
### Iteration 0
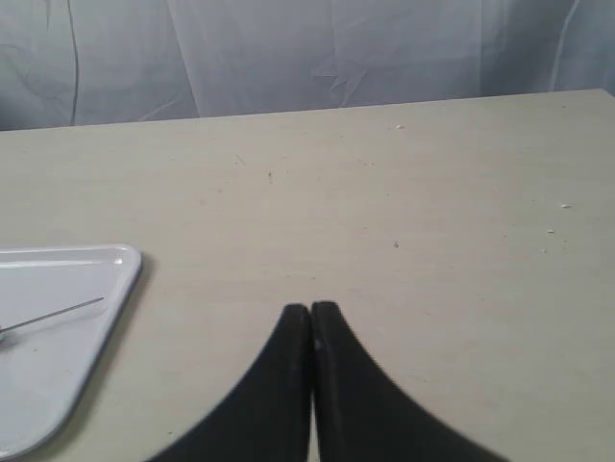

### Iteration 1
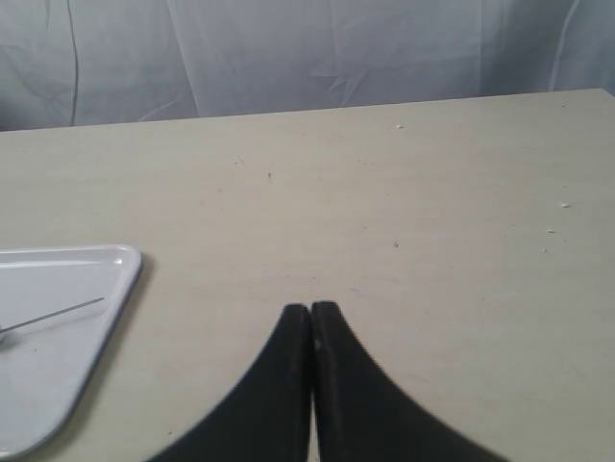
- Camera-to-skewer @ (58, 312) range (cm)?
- ~38.0 centimeters
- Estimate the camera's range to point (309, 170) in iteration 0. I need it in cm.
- ~53.2 centimeters
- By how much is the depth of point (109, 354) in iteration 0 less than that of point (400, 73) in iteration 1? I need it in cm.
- 42.1 centimeters
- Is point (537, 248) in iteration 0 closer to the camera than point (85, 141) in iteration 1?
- yep
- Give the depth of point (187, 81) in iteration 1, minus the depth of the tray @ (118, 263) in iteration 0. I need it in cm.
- 37.2 centimeters
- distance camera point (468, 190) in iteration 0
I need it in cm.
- ~47.0 centimeters
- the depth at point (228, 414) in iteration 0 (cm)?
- ~7.2 centimeters
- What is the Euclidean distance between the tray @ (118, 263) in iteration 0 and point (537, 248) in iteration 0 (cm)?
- ~35.7 centimeters
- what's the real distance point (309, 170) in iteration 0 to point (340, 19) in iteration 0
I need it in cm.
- ~30.9 centimeters
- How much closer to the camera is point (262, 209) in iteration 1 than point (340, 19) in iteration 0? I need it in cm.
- 24.2 centimeters
